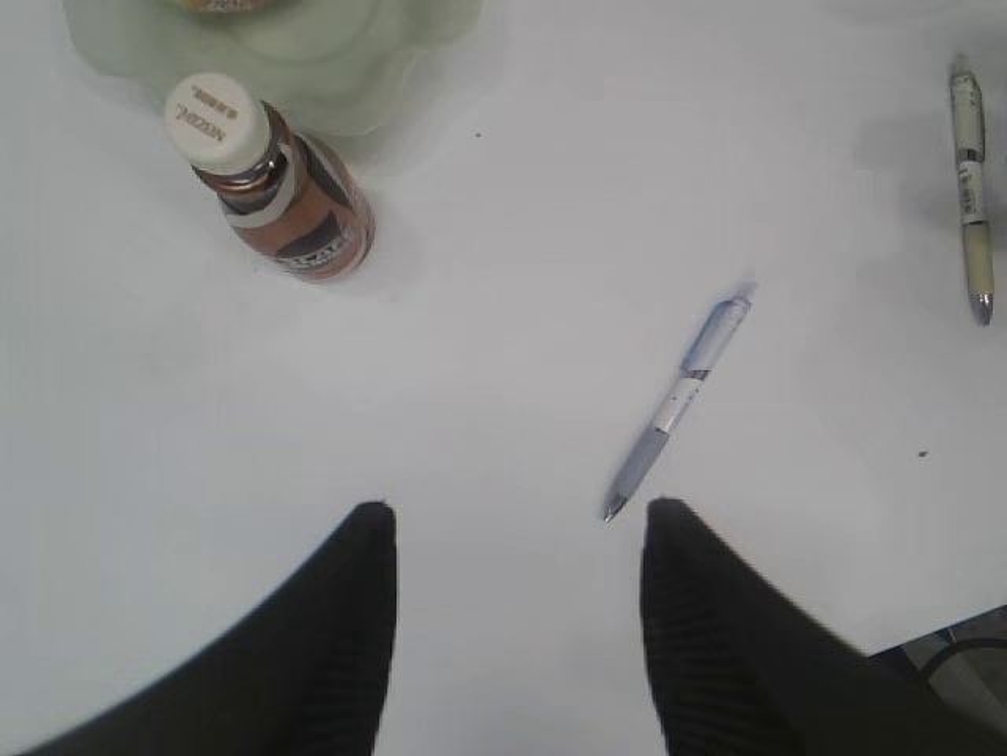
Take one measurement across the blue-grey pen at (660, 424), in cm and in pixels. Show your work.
Actual size ≈ 14.5 cm
Edges: (604, 515), (746, 286)
Size in the image = √((746 − 604)² + (515 − 286)²) = 269 px
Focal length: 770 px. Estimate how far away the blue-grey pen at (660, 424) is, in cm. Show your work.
Distance from the camera = focal length × actual size / size in the image = 770 × 14.5 / 269 = 41.5 cm
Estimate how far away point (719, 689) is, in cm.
8.4
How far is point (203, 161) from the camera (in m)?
0.266
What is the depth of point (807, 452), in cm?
41.4
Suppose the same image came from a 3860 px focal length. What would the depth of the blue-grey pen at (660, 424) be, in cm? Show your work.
Distance from the camera = focal length × actual size / size in the image = 3860 × 14.5 / 269 = 208.1 cm
